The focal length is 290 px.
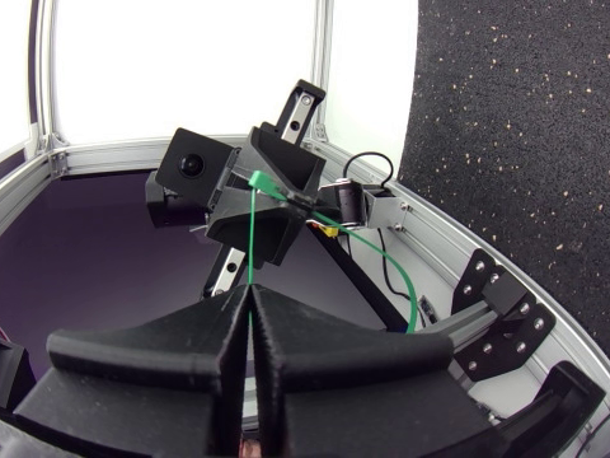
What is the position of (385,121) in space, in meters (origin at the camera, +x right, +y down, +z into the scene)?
(0.170, -0.212, 0.543)

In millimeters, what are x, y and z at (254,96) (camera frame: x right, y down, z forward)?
(-126, -358, 712)

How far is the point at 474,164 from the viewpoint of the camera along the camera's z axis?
358 mm

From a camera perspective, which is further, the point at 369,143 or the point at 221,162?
the point at 369,143

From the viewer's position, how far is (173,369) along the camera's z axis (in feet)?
0.113

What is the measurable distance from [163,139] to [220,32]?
0.320 meters

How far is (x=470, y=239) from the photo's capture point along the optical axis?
357 millimetres

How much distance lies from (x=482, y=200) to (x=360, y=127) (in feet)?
1.176

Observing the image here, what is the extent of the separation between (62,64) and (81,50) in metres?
0.064

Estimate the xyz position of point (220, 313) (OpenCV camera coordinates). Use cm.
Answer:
(-2.0, 2.1, 6.6)

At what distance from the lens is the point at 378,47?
0.511m

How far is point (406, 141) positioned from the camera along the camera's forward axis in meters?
0.485

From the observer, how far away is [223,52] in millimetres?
621

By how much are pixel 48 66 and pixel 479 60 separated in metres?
0.895

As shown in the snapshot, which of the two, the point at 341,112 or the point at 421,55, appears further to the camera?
the point at 341,112

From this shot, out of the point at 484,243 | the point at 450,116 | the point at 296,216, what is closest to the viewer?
the point at 296,216

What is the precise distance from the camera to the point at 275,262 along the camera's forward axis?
16.9 cm

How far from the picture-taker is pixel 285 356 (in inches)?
1.74

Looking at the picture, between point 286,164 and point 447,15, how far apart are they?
412mm

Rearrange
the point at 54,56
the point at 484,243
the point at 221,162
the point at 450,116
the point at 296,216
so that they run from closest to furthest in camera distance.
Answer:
the point at 296,216 → the point at 221,162 → the point at 484,243 → the point at 450,116 → the point at 54,56

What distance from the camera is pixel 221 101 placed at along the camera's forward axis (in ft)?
2.250

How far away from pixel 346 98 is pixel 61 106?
744 millimetres

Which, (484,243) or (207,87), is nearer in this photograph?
(484,243)
